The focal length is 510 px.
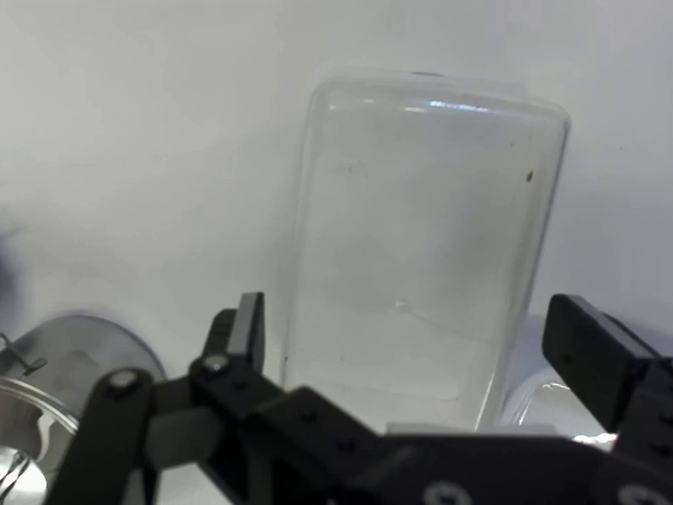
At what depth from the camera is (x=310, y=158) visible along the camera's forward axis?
0.226m

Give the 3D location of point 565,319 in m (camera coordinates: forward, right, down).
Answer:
(0.154, 0.067, 0.020)

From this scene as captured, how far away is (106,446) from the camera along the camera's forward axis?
0.287 ft

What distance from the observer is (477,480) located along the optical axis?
0.085 m

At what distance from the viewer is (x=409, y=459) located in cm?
8.1

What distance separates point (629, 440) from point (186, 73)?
207 mm

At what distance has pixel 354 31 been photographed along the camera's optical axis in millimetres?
211

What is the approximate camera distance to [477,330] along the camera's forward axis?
0.241 metres

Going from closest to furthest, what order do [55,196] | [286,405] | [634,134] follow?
[286,405] → [634,134] → [55,196]

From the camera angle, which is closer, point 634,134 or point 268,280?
point 634,134

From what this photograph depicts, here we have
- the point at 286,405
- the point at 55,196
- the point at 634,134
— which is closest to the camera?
the point at 286,405

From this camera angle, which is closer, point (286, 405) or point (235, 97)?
point (286, 405)

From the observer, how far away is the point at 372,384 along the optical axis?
10.02 inches

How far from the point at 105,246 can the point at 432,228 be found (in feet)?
0.516

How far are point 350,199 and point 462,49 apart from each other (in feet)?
0.246

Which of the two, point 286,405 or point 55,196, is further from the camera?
point 55,196

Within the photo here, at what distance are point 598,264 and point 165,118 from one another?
200 mm

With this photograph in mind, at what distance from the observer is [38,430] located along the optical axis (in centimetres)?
20.3

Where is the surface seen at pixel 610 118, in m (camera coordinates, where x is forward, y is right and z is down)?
(0.211, 0.108, -0.053)

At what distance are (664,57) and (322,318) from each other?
17.4 cm

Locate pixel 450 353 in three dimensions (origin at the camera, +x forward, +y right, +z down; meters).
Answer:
(0.246, 0.053, 0.048)

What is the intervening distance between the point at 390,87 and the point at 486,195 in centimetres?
6.1

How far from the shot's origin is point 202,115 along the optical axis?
22.6 centimetres
